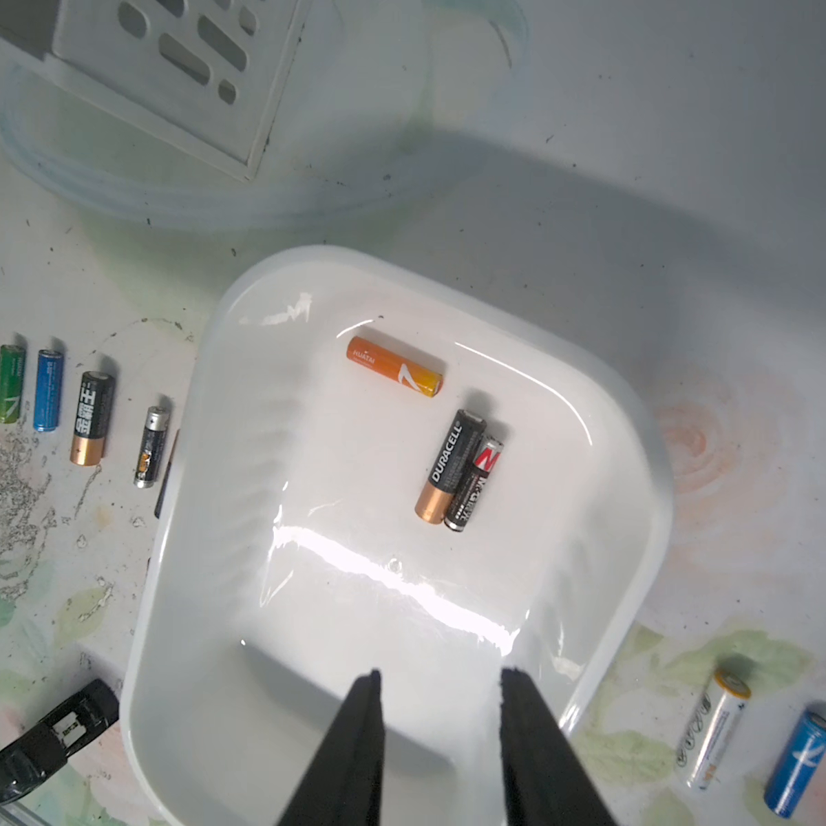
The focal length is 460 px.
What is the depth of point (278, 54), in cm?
19.8
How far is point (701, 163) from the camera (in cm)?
17.5
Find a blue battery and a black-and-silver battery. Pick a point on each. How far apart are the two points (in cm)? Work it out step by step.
Blue battery: pixel (49, 359), depth ≈ 26.3 cm
Black-and-silver battery: pixel (159, 420), depth ≈ 25.5 cm
Difference in the image plane ≈ 7.5 cm
Depth difference = 26.3 − 25.5 = 0.8 cm
Total distance = √(difference in the image plane² + depth difference²) = √(7.5² + 0.8²) = 7.5 cm
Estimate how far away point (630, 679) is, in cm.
21.2
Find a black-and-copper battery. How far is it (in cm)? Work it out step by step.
Location: (95, 385)
Opposite edges: (85, 465), (99, 372)
Size in the image = √((99 − 85)² + (465 − 372)²) = 94 px
Real size ≈ 5.1 cm
Distance from the camera = focal length × real size ÷ size in the image = 460 × 5.1 ÷ 94 = 25.0 cm
